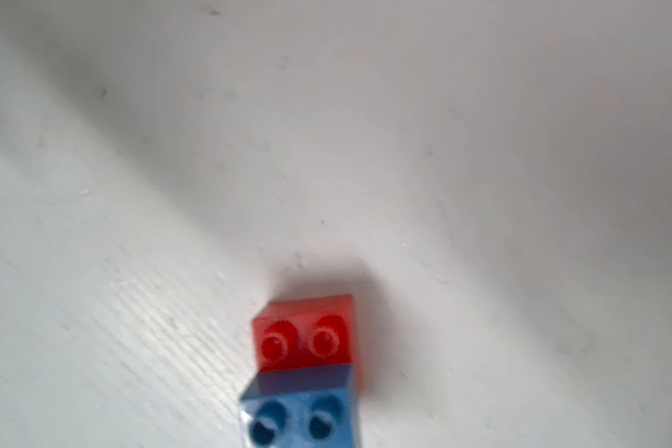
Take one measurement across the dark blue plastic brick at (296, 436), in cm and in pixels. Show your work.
Physical size ≈ 3.2 cm
Endpoints: (243, 441), (357, 432)
Apparent size = √((357 - 243)² + (441 - 432)²) = 114 px
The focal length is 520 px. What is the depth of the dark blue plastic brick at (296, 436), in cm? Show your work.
Depth = focal length · physical size / apparent size = 520 · 3.2 / 114 = 14.6 cm
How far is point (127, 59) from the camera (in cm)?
17.6
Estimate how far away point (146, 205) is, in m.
0.179
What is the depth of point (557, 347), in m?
0.179
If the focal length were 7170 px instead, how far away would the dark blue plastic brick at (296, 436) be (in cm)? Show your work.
Depth = focal length · physical size / apparent size = 7170 · 3.2 / 114 = 201.3 cm
